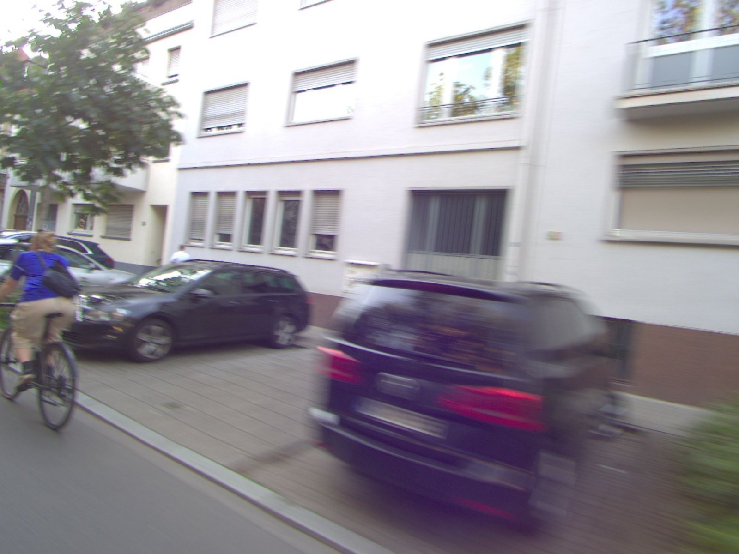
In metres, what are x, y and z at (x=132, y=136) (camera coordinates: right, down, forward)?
(-4.19, -2.38, 8.18)

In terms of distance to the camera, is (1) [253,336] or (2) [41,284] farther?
(1) [253,336]

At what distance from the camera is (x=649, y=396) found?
743 cm

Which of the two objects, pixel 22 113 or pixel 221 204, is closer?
pixel 22 113

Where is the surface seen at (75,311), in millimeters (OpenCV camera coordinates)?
(-2505, 283, 3899)

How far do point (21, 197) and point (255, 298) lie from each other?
2327cm

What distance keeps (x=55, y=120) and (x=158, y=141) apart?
181 cm

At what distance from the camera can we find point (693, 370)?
23.4 ft

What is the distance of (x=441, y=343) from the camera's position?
292cm

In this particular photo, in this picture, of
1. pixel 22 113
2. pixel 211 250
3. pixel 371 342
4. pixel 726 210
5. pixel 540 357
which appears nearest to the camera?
pixel 540 357

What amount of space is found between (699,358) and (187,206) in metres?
14.3

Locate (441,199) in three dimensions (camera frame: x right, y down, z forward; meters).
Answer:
(1.94, -1.99, 12.23)

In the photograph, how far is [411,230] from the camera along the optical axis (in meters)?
10.9

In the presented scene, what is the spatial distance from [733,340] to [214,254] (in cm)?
1294

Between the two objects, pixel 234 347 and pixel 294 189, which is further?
pixel 294 189

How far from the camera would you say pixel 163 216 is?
17124 millimetres

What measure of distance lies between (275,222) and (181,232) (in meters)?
4.37

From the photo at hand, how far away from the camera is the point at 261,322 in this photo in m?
8.12

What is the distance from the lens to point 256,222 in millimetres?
18333

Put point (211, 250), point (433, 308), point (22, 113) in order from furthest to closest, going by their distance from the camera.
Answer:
point (211, 250), point (22, 113), point (433, 308)

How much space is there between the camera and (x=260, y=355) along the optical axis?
26.2 ft

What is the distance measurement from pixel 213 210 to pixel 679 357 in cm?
1272

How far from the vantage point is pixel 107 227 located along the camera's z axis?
18462 millimetres
